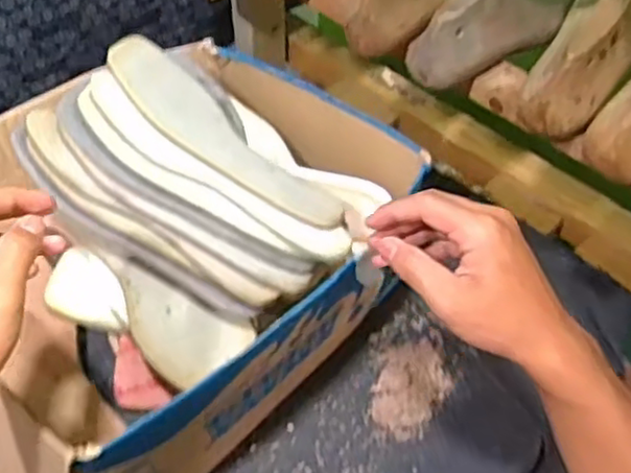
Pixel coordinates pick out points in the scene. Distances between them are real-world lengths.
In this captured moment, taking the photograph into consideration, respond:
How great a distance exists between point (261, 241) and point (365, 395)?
0.618 ft

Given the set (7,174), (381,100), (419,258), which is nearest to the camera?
(419,258)

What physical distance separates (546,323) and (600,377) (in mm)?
44

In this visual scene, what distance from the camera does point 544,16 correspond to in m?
0.605

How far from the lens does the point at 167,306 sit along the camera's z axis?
0.547m

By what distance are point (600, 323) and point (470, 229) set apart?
1.072ft

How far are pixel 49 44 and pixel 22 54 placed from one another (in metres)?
0.034

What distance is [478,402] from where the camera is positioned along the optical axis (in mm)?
627

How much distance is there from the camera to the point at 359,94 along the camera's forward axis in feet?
2.973

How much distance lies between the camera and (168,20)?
0.884 meters

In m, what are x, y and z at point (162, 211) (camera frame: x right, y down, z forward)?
(-0.116, -0.019, 0.533)

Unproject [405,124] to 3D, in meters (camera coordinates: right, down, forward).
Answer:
(0.112, -0.139, 0.876)

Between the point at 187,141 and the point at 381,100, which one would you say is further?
the point at 381,100

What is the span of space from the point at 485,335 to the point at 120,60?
0.367 m

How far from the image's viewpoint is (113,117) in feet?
1.804

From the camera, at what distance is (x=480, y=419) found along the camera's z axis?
618mm

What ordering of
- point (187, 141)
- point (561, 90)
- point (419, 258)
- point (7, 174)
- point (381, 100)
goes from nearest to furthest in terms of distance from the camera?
point (419, 258)
point (561, 90)
point (187, 141)
point (7, 174)
point (381, 100)

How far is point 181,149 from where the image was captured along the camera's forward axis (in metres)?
0.551

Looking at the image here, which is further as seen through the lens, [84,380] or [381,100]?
[381,100]

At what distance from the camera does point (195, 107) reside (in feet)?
1.938

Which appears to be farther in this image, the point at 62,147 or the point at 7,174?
the point at 7,174

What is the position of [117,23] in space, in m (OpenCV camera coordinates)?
(-0.235, -0.253, 0.828)

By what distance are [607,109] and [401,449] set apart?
32.1cm
